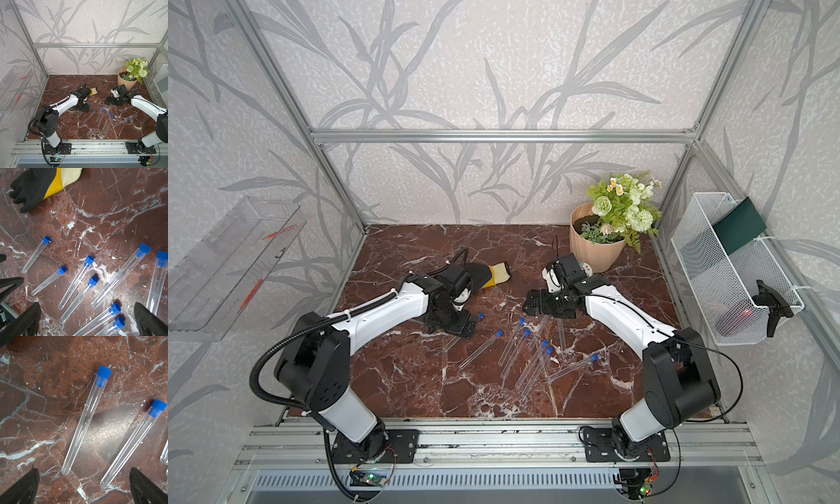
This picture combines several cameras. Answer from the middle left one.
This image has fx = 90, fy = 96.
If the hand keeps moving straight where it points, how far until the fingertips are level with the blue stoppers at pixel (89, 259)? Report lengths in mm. 101 mm.
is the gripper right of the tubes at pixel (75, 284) Yes.
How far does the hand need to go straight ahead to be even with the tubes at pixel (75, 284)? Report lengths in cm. 10.7 cm.
